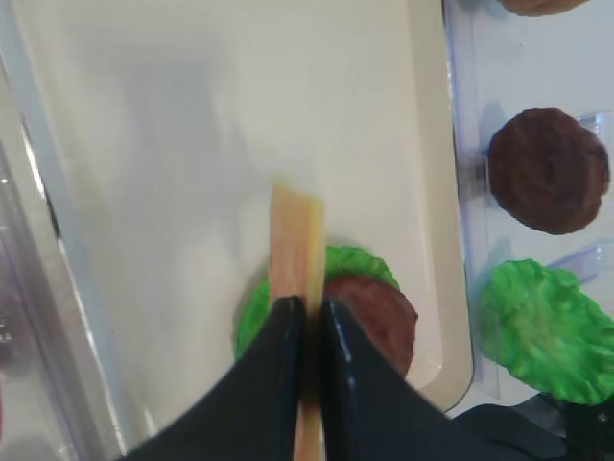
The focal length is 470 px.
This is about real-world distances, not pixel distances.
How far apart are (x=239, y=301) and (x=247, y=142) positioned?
0.334ft

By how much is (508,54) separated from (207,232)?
0.869ft

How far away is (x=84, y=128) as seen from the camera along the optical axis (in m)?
0.25

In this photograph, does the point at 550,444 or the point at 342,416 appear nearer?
the point at 342,416

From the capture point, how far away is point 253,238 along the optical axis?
0.993ft

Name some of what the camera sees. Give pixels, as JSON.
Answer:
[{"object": "cheese", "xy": [295, 241]}]

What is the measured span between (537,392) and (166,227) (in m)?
0.40

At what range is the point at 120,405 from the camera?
27.7cm

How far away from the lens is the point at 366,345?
0.09 meters

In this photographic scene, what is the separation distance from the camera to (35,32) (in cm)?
23.8

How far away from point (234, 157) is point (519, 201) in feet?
0.70

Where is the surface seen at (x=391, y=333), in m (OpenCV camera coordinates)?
(0.055, 0.082, 0.310)

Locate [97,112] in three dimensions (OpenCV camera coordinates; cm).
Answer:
(-11.3, -5.2, 25.4)

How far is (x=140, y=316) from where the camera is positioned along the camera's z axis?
279 mm

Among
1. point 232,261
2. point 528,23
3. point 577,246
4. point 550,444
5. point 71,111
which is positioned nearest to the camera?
point 71,111

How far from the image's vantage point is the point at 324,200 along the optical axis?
320 millimetres

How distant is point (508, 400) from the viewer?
441 mm

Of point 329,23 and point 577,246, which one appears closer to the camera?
point 329,23
